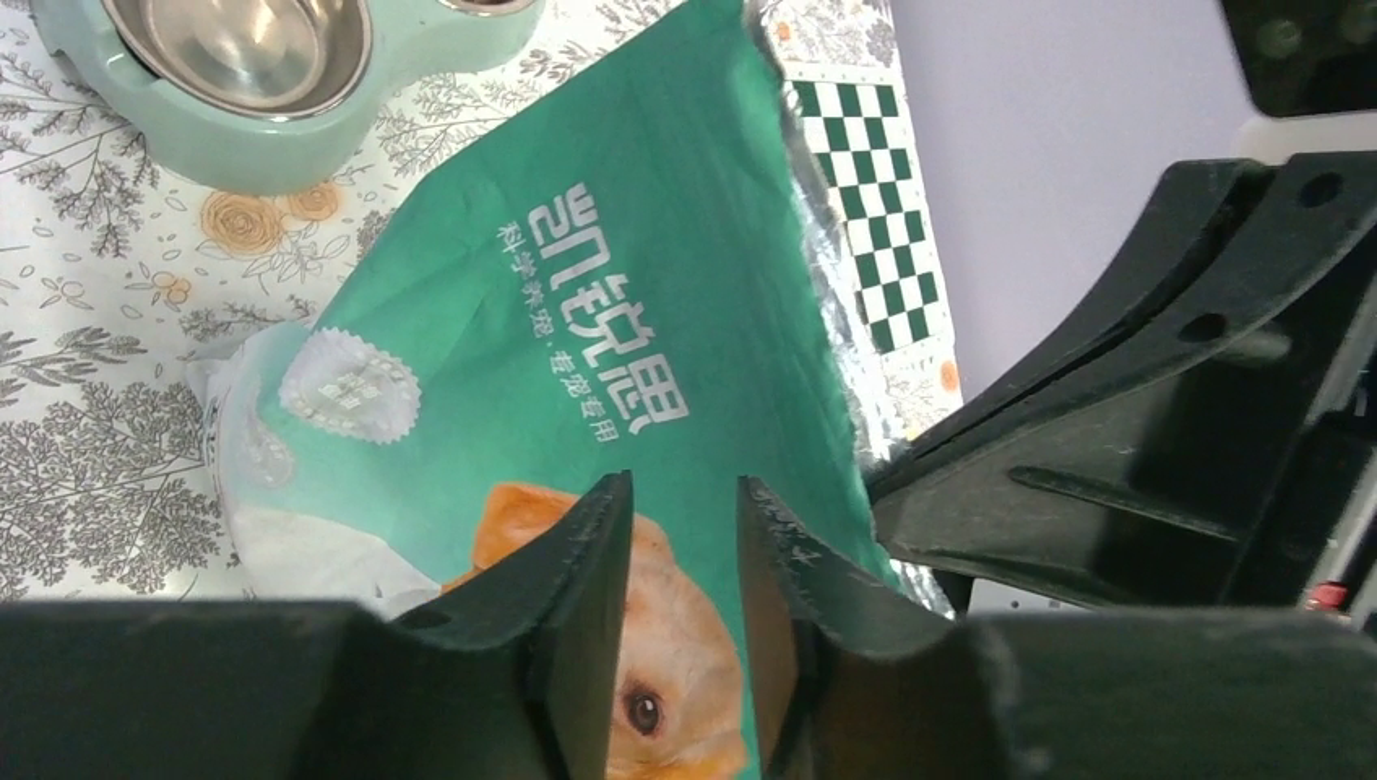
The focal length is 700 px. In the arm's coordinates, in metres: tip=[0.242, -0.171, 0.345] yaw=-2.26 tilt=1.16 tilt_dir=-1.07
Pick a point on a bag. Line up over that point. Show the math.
Bag: pixel (565, 337)
Where the gripper would land: (537, 488)
Offset right in the picture ~ -0.011 m (as if seen from straight overhead; perspective puts the point's pixel right of the landing spot)
Offset up in the picture ~ 0.037 m
Picture right, in the arm's axes = (cos(yaw), sin(yaw)) = (cos(-2.26), sin(-2.26)) = (-0.636, -0.772)
Picture up, in the arm's axes = (-sin(yaw), cos(yaw)) = (0.772, -0.636)
Move = offset right * picture right + offset up * picture up = -0.011 * (-0.636, -0.772) + 0.037 * (0.772, -0.636) = (0.036, -0.015) m
New position = tip + move = (0.242, -0.171) + (0.036, -0.015) = (0.278, -0.186) m
Length of the move = sqrt(0.036**2 + (-0.015)**2) = 0.039 m
Lined up before moving (within 0.02 m)? 0.039 >= 0.02, so no
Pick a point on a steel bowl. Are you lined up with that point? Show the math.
Steel bowl: pixel (265, 57)
Where the gripper would land: (537, 488)
Offset right in the picture ~ -0.051 m
Offset up in the picture ~ 0.241 m
Picture right, in the arm's axes = (cos(yaw), sin(yaw)) = (cos(-2.26), sin(-2.26)) = (-0.636, -0.772)
Picture up, in the arm's axes = (-sin(yaw), cos(yaw)) = (0.772, -0.636)
Move = offset right * picture right + offset up * picture up = -0.051 * (-0.636, -0.772) + 0.241 * (0.772, -0.636) = (0.218, -0.114) m
New position = tip + move = (0.242, -0.171) + (0.218, -0.114) = (0.460, -0.285) m
Length of the move = sqrt(0.218**2 + (-0.114)**2) = 0.246 m
Lined up (within 0.02 m)? 0.246 >= 0.02, so no
